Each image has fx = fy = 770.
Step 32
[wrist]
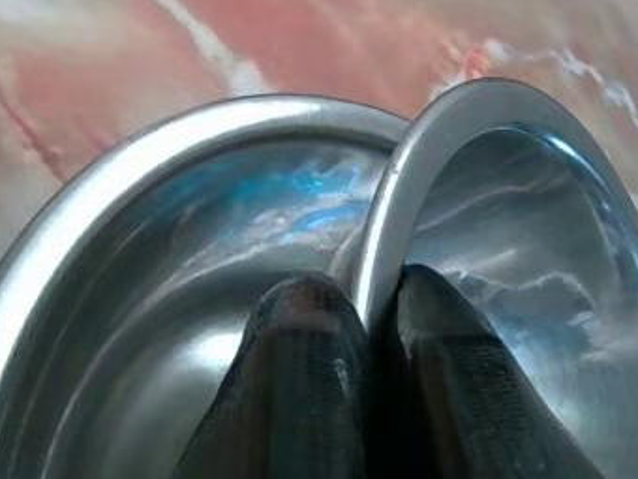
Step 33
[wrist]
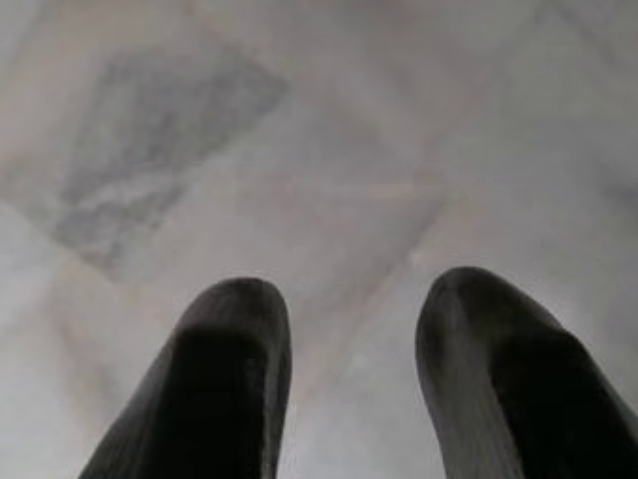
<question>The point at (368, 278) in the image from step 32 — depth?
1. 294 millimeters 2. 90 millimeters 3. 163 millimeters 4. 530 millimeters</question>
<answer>2</answer>
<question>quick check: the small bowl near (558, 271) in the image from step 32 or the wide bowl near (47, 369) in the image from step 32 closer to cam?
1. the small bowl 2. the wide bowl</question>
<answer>2</answer>
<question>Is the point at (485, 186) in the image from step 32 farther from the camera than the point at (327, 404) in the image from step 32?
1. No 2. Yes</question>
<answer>2</answer>
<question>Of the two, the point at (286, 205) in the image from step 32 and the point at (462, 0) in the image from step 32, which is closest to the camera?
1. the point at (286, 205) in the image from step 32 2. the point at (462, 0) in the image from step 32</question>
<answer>1</answer>
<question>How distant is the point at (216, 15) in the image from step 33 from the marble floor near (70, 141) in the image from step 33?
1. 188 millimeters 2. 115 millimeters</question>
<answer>1</answer>
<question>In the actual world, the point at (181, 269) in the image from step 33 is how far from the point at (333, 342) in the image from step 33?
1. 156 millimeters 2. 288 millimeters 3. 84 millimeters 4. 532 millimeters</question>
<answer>1</answer>
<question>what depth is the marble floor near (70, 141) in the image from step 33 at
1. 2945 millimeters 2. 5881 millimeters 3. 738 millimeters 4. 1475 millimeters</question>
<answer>3</answer>
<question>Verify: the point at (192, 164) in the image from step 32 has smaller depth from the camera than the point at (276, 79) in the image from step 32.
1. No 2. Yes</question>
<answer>2</answer>
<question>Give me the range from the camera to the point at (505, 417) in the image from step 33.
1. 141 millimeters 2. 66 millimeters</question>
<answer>2</answer>
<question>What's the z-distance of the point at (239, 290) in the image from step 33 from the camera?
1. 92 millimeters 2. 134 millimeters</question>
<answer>1</answer>
